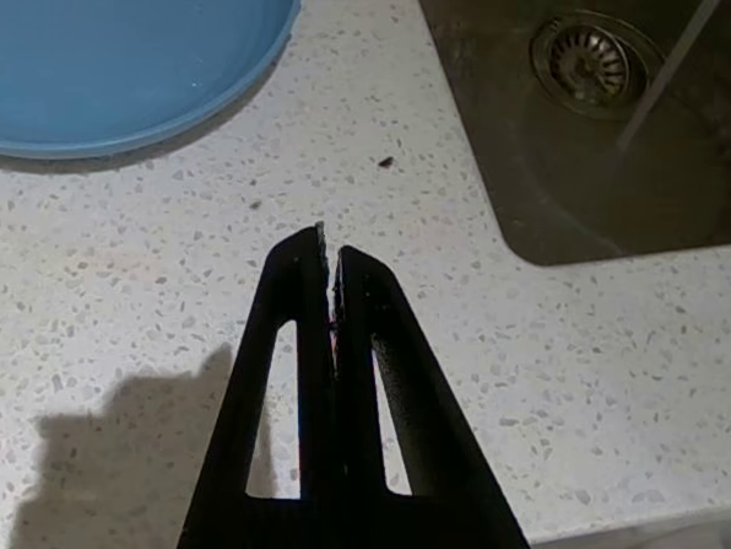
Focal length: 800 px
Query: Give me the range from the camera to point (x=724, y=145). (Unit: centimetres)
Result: 70.7 centimetres
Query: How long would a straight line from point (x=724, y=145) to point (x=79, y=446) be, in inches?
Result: 24.1 inches
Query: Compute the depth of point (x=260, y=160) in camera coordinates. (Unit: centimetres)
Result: 33.3 centimetres
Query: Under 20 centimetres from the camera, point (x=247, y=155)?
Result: Nope
